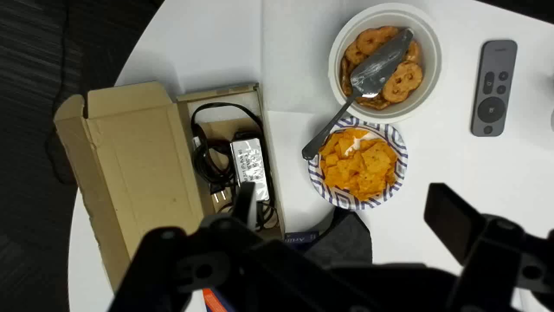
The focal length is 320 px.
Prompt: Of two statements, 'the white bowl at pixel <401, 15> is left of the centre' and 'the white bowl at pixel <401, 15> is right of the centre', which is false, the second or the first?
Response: the first

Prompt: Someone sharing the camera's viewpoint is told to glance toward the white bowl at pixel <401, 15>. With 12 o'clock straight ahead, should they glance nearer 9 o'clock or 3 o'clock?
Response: 3 o'clock

